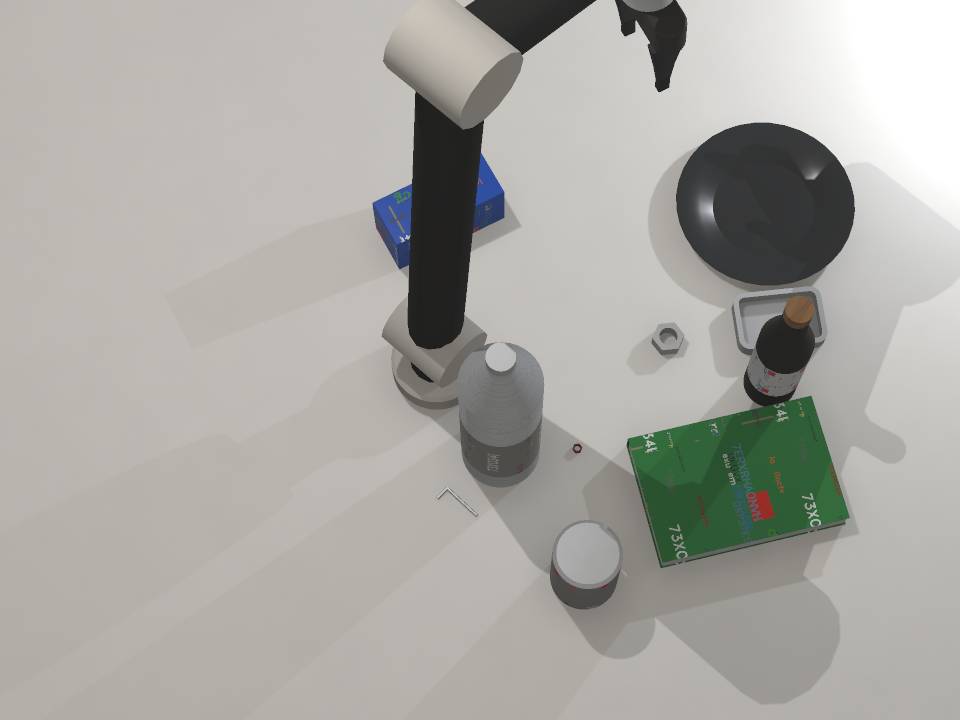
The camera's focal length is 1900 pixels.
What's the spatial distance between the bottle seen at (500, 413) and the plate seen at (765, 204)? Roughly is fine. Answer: 0.5 meters.
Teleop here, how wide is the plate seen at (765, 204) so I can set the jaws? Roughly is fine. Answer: 0.2 meters.
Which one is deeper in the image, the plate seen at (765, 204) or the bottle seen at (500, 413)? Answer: The plate.
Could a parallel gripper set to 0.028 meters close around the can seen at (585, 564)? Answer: No.
